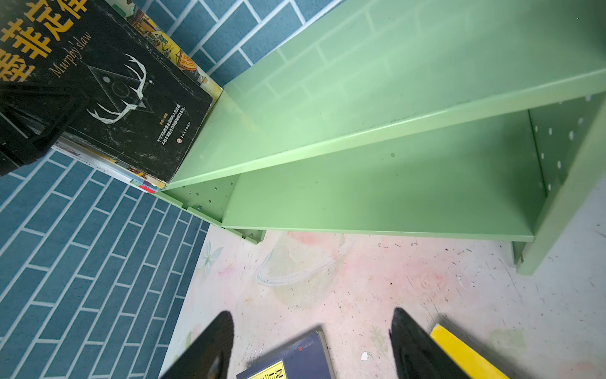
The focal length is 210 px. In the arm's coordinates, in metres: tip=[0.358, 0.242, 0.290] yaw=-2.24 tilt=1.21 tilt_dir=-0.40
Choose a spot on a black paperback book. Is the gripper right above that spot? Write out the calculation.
Black paperback book: at (68, 44)
Spot straight below the gripper: (431, 353)
Error right in the picture ≈ -0.211 m
Error up in the picture ≈ 0.258 m
Picture right, in the arm's axes = (cos(yaw), sin(yaw)) = (cos(-2.24), sin(-2.24)) = (-0.620, -0.784)
Picture up, in the arm's axes = (-sin(yaw), cos(yaw)) = (0.784, -0.620)
Move = error right · picture right + error up · picture up = -0.211 · (-0.620, -0.784) + 0.258 · (0.784, -0.620) = (0.333, 0.005) m
Goal = tip + move = (0.358, 0.242) + (0.333, 0.005) = (0.691, 0.247) m
Length of the move = √(0.333² + 0.005²) = 0.333 m
Lined up (within 0.02 m)? 0.333 ≥ 0.02, so no
